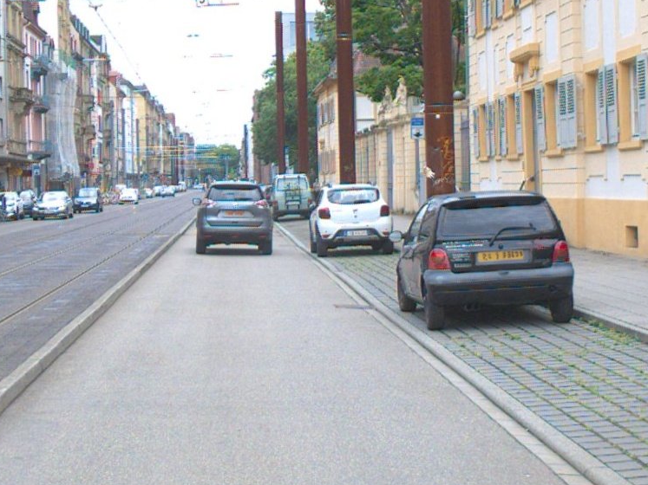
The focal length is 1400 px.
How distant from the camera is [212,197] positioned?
3226 cm

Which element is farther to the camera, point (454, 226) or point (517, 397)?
point (454, 226)

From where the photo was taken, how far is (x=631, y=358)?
39.1 feet

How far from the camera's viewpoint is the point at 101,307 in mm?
16697

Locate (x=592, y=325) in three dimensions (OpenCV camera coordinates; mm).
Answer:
(2762, 807, 14632)

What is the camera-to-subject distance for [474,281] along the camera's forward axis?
48.4 ft

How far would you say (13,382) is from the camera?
33.4 feet

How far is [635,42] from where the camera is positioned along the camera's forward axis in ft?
77.3

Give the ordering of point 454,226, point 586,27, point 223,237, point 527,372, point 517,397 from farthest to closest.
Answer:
point 223,237
point 586,27
point 454,226
point 527,372
point 517,397

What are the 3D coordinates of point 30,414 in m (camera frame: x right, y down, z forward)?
(-1.97, 1.10, 9.37)

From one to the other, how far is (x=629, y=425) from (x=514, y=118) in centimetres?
2496

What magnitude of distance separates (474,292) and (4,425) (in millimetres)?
7025

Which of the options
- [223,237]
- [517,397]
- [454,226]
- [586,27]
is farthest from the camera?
[223,237]

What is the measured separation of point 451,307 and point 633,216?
9649 mm

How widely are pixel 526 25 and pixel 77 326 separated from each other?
18669mm

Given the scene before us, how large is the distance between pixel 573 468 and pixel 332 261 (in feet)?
69.0

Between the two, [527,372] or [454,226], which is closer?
[527,372]

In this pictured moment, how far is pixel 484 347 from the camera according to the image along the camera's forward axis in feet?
43.9

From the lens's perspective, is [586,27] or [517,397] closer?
[517,397]

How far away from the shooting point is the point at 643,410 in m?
9.34

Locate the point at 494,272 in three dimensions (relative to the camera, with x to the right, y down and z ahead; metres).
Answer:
(1.78, 0.30, 14.81)

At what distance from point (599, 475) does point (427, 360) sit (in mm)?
5012

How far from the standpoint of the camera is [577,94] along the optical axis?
27.0 meters
